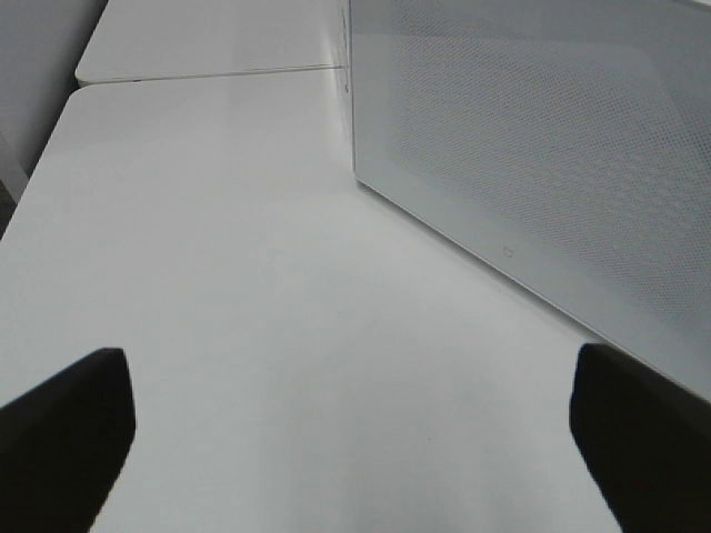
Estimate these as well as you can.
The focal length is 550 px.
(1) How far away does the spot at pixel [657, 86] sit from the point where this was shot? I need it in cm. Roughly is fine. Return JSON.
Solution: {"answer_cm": 28}
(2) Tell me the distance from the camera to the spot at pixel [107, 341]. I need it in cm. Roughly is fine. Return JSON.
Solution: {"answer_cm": 43}
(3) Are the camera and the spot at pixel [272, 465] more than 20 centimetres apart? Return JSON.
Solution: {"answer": true}
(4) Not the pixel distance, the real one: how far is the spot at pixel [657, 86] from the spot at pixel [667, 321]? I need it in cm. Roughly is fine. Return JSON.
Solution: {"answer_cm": 16}
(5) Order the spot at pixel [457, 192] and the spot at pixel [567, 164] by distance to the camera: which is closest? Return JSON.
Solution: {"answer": "spot at pixel [567, 164]"}
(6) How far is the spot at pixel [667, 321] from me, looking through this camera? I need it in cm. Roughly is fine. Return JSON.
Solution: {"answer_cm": 36}
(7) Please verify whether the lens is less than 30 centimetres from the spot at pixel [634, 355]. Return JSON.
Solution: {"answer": false}
